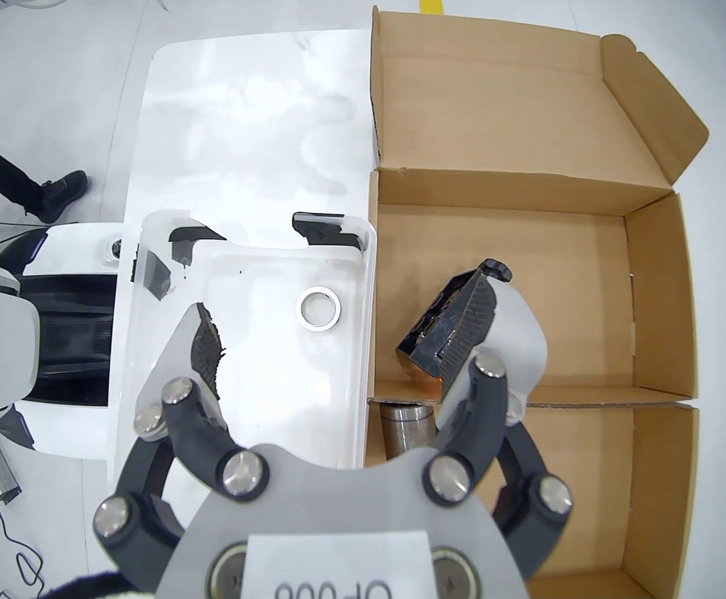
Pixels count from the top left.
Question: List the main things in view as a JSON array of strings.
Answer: ["two-fingered gripper", "white tray", "pale ring", "cardboard boxes", "black object", "silver metal cylinder", "white table", "person's foot in a dark shoe"]

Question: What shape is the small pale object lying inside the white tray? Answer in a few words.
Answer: A round ring

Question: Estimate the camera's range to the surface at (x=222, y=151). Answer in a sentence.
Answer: I'd estimate 32.3 centimeters.

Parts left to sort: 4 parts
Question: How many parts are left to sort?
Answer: 4 parts

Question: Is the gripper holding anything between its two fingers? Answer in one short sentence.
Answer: No, its fingers are spread open with nothing clamped between them, though a black object is right beside the right finger.

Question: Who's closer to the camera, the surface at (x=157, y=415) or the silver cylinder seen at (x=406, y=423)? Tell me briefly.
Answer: The surface at (x=157, y=415), it seems.

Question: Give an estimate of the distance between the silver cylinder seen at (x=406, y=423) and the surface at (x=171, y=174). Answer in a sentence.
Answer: It's about 39.3 centimeters.

